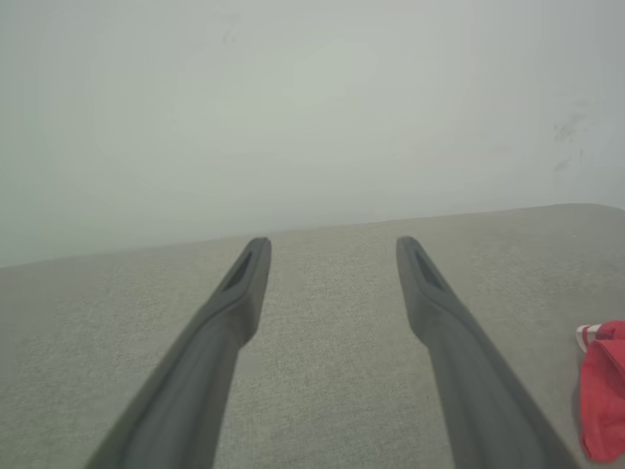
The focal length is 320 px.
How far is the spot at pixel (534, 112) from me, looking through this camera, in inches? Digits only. 24.6
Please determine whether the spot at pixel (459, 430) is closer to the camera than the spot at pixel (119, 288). Yep
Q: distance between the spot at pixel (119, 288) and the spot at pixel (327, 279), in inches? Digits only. 8.9
